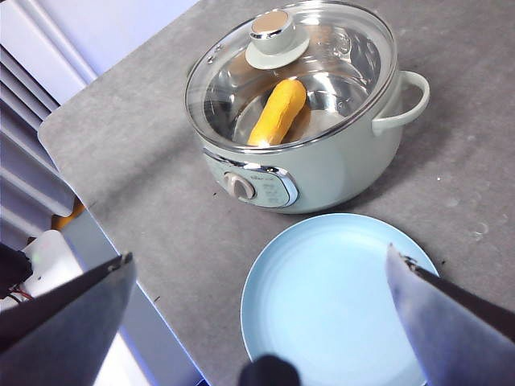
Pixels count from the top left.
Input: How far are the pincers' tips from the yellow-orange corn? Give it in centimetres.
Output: 34.0 cm
